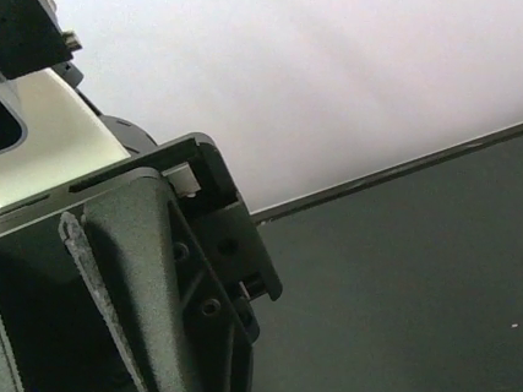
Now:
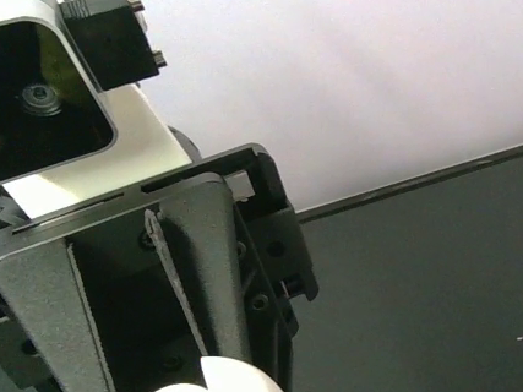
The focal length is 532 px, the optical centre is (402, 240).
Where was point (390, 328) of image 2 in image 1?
[380, 320]
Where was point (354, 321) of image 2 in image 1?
[344, 313]
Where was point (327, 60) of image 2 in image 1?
[307, 45]
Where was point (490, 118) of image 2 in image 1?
[478, 100]
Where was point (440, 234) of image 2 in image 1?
[429, 221]
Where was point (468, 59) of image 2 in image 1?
[453, 40]
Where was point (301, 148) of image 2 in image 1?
[285, 137]
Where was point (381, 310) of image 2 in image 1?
[371, 301]
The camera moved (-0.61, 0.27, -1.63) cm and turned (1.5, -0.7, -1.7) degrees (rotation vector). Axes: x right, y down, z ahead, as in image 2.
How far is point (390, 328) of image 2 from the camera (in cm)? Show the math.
In image 1: (380, 320)
Lens distortion: small
Corrected for the turn = (380, 320) rotated by (-1.5, 0.7, 1.7) degrees = (384, 334)
Disparity in x = 384 - 390 = -6 px, too small to triangulate
Depth: about 60.2 cm
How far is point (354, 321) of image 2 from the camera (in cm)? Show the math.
In image 1: (344, 313)
Lens distortion: small
Corrected for the turn = (344, 313) rotated by (-1.5, 0.7, 1.7) degrees = (348, 325)
Disparity in x = 348 - 354 = -6 px, too small to triangulate
Depth: about 61.0 cm
